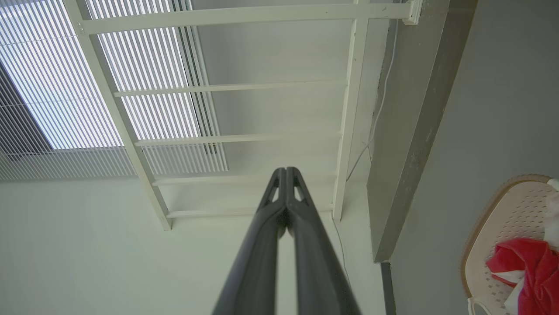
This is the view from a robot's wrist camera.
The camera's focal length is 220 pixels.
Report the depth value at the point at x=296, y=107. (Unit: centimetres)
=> 102.7 cm.
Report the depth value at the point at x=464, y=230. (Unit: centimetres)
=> 57.3 cm.
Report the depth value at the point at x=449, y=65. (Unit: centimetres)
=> 56.5 cm.
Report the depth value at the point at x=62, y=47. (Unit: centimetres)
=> 85.8 cm.
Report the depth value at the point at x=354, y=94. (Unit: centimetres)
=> 73.9 cm.
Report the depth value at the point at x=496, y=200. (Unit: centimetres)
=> 34.2 cm.
